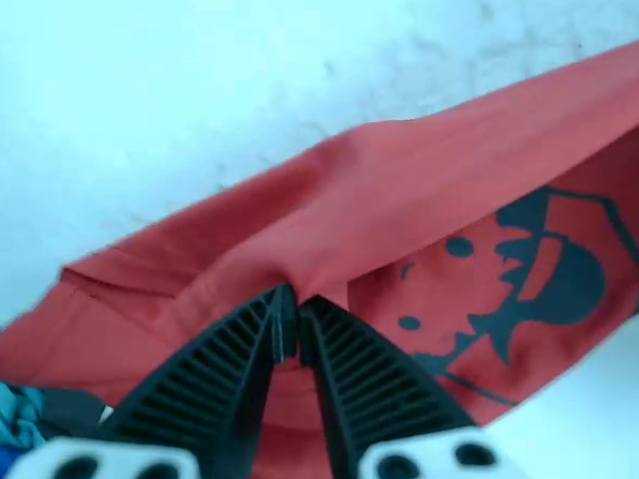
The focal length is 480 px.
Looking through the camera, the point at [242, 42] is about 20.5 cm away.
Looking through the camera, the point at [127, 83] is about 21.3 cm away.
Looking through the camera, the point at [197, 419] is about 8.6 cm away.
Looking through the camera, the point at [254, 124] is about 21.6 cm away.
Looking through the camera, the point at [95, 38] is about 20.8 cm away.
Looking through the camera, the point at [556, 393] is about 24.8 cm away.
